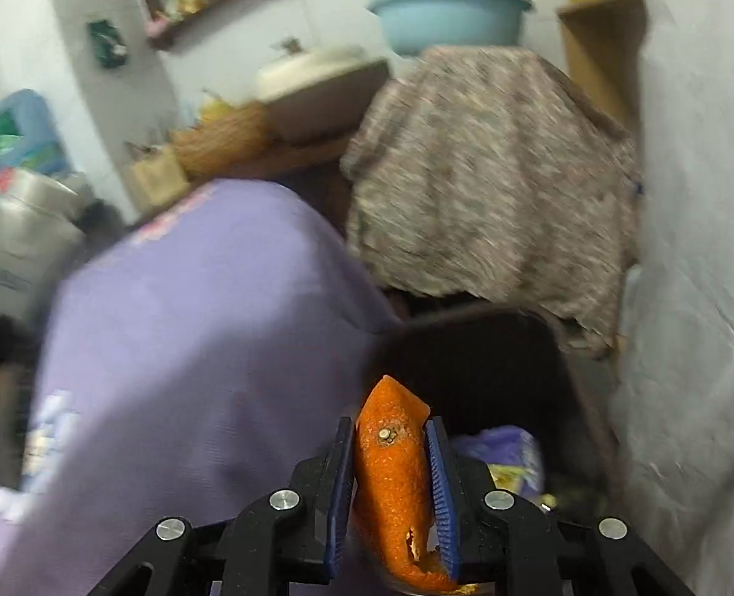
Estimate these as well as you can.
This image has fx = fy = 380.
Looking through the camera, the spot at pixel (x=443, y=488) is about 85 mm away.
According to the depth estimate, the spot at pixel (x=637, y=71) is 674 mm from the camera.
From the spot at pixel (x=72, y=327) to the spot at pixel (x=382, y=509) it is 474 mm.
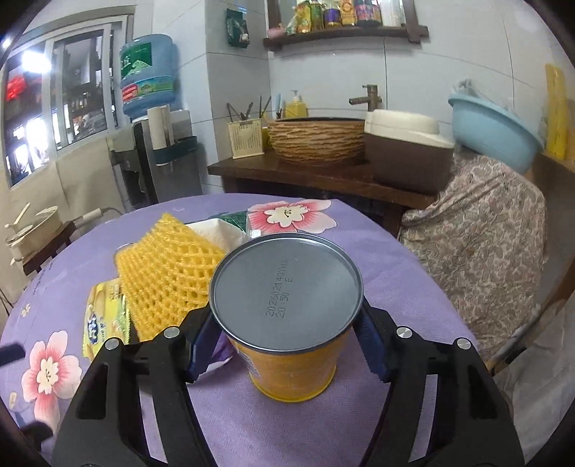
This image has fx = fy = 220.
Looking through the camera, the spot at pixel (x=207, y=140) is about 832 mm away.
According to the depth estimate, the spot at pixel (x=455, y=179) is 405 mm from the camera.
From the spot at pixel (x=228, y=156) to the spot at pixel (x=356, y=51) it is 740 mm.
